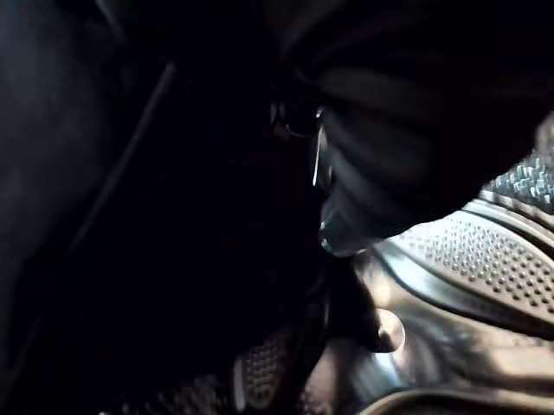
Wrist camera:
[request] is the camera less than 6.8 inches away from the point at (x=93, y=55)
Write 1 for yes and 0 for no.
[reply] 1
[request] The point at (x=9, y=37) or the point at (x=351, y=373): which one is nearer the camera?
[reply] the point at (x=9, y=37)
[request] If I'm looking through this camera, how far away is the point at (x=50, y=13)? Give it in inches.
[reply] roughly 2.9 inches
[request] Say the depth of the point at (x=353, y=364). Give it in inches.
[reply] roughly 5.8 inches
